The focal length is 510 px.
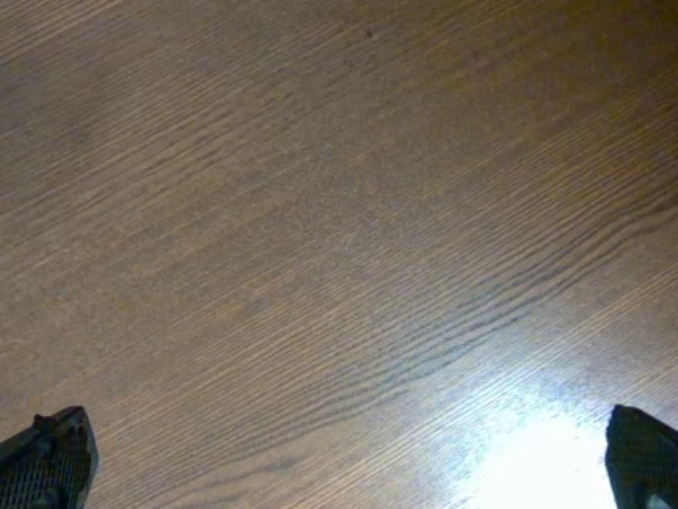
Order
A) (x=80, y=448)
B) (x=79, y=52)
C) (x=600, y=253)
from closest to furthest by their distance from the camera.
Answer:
(x=80, y=448) < (x=79, y=52) < (x=600, y=253)

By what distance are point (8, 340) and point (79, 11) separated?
18.7 centimetres

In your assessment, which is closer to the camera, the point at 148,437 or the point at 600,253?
the point at 148,437

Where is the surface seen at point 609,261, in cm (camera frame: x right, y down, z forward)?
(16.9, 0.4, 31.7)

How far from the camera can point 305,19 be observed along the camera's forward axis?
29.6cm

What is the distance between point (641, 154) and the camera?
31.9 centimetres

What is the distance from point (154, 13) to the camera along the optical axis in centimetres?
28.8

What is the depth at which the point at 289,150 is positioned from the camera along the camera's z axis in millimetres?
295

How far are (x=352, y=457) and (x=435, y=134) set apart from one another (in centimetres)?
19.7

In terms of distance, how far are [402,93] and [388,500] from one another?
24.1cm

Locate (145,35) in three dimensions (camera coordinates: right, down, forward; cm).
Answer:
(-11.0, -12.5, 28.7)

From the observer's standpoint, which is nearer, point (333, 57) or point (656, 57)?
point (333, 57)

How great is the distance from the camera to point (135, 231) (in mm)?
285

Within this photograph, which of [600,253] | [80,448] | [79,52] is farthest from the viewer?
[600,253]

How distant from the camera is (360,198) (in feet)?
0.982

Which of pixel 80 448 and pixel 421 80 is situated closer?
pixel 80 448

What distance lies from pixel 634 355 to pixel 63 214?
351 mm

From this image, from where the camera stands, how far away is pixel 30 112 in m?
0.280

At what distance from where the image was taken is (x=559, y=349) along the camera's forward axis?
0.313m

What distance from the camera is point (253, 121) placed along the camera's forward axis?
11.53 inches

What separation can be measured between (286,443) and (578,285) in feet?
0.659

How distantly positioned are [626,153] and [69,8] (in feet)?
1.126

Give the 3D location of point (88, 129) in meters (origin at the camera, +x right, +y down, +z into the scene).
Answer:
(-0.140, -0.070, 0.283)
